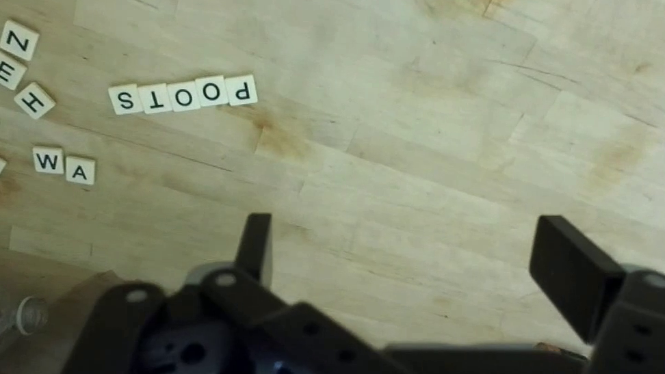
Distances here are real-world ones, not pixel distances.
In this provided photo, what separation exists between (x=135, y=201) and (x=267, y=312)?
29.2 centimetres

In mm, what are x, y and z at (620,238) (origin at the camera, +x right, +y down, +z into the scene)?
(230, 41, 415)

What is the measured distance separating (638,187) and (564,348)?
0.17 meters

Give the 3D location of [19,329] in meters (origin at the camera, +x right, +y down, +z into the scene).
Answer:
(-0.234, 0.106, 0.364)

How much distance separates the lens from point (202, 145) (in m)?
0.34

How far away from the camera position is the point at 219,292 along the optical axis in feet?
0.36

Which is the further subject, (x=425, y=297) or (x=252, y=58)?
(x=425, y=297)

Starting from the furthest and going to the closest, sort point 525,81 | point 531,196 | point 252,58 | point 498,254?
1. point 498,254
2. point 531,196
3. point 525,81
4. point 252,58

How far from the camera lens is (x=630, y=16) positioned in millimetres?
325

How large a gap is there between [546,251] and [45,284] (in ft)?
1.25

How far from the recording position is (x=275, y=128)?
0.34 meters

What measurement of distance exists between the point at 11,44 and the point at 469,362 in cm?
32.1

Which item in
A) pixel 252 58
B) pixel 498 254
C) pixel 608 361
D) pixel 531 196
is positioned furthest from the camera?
pixel 498 254

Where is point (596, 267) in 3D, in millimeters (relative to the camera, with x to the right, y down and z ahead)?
(66, 20, 130)

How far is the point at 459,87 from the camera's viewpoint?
339mm

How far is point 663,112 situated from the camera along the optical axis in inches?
14.24

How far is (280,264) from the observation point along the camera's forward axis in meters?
0.40

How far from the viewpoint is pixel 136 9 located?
0.29 metres

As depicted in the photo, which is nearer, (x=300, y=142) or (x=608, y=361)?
(x=608, y=361)

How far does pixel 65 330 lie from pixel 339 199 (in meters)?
0.25

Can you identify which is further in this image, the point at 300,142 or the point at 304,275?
the point at 304,275

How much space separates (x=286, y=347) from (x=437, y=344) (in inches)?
15.87

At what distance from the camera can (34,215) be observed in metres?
0.36
